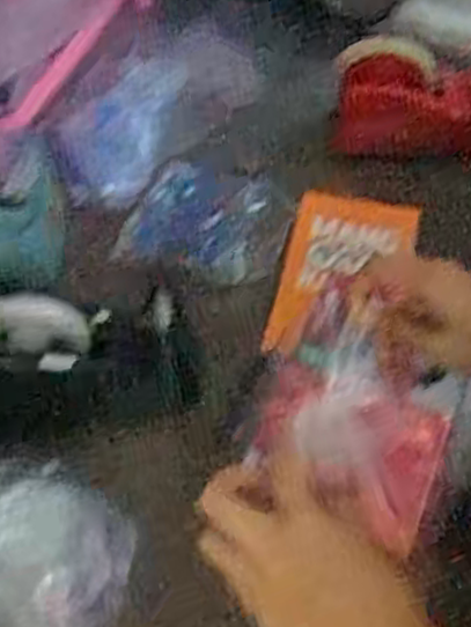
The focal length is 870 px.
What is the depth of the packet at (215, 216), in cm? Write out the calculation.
Edges: (131, 211), (283, 249)
Real size ≈ 13.3 cm
Size in the image = √((283 − 131)² + (249 − 211)²) = 157 px
Depth = focal length × real size ÷ size in the image = 870 × 13.3 ÷ 157 = 73.7 cm
